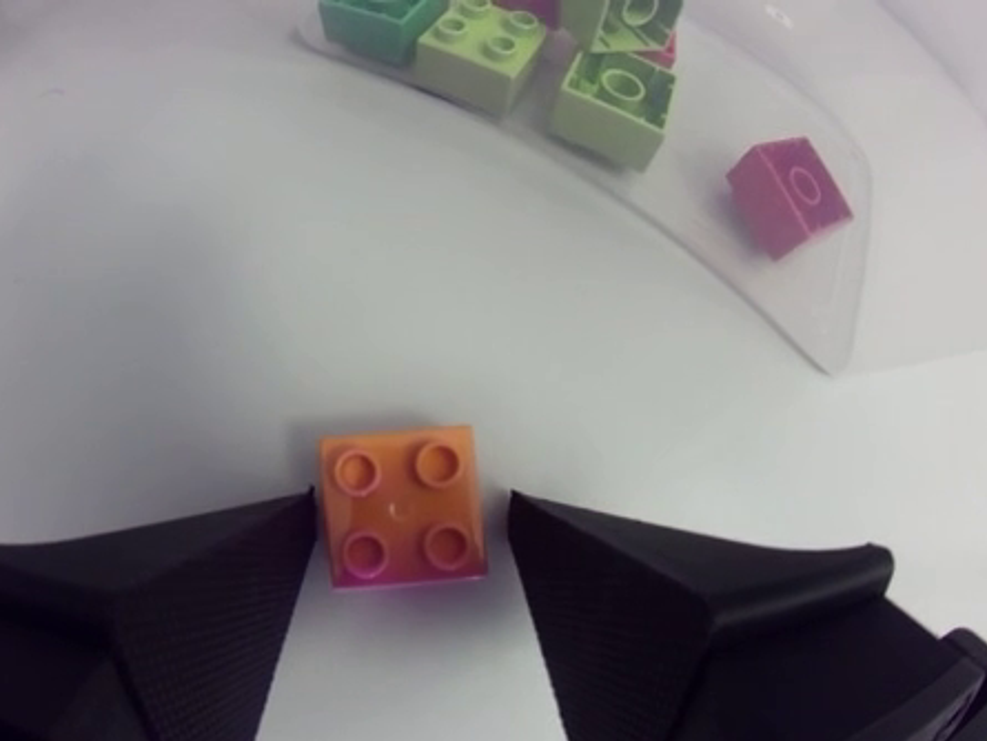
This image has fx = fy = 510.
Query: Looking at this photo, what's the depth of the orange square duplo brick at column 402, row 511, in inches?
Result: 3.8 in
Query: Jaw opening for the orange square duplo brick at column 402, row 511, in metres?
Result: 0.032 m
